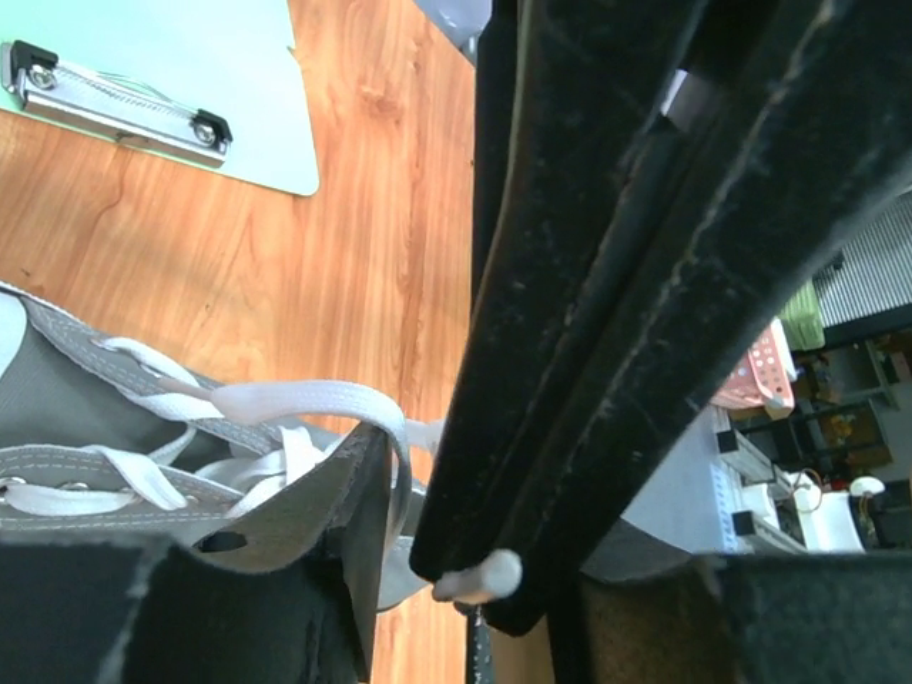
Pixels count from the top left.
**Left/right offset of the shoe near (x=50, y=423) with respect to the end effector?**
left by 11cm

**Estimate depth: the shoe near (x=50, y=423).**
~18cm

